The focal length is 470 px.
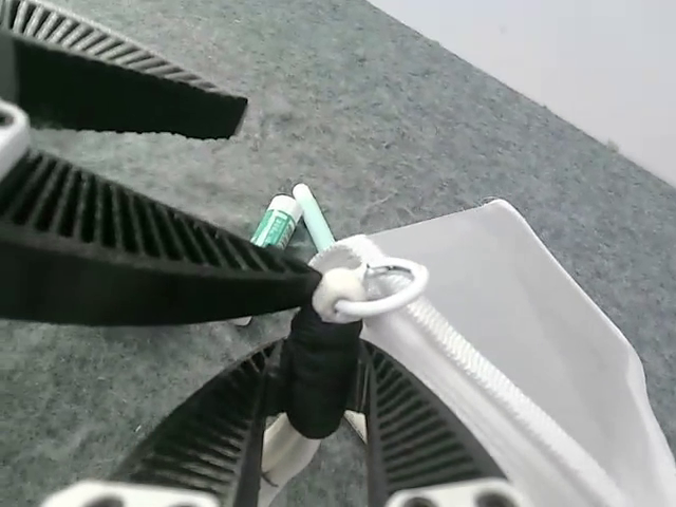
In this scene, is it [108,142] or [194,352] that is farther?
[108,142]

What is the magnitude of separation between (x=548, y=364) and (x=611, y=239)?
172 millimetres

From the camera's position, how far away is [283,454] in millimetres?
129

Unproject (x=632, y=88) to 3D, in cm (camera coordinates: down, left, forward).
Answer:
(-15.0, -25.7, 43.2)

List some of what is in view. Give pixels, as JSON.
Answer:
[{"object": "white ring", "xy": [394, 283]}]

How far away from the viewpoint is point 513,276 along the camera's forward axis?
311 millimetres

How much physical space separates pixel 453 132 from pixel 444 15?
15.3 centimetres

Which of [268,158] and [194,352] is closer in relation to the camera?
[194,352]

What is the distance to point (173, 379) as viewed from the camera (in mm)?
228

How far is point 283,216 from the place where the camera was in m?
0.29

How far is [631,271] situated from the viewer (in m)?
0.38

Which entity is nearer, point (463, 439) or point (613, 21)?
point (463, 439)

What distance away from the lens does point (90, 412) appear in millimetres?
213

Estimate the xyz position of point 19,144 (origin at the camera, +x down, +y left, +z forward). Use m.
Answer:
(-0.020, 0.061, 0.088)

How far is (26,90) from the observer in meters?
0.12

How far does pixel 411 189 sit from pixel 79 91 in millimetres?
265

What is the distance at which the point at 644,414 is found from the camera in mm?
275

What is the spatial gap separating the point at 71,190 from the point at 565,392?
0.856 ft
